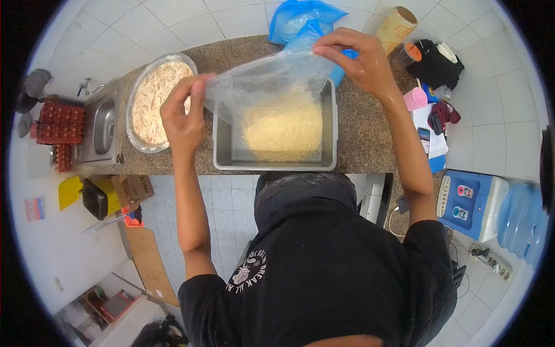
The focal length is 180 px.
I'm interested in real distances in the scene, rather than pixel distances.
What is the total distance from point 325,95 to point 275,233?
0.514 metres

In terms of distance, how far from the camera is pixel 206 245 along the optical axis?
0.343 meters

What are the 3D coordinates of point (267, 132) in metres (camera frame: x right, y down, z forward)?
(-0.051, -0.131, 0.614)

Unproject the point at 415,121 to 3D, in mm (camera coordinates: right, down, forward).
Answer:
(572, -209, 585)

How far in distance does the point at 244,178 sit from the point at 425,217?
4.817 ft

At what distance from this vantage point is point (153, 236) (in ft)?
5.483

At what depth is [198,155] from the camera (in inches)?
26.29

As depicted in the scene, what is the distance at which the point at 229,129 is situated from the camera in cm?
63.8

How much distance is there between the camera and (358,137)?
0.644 metres

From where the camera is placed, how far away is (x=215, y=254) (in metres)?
1.620

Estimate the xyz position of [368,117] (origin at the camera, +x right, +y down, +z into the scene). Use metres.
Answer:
(0.352, -0.214, 0.639)

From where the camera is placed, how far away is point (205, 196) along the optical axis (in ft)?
5.144

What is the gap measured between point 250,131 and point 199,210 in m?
0.389

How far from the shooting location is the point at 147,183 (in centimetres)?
153.0

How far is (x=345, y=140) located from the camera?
645 mm
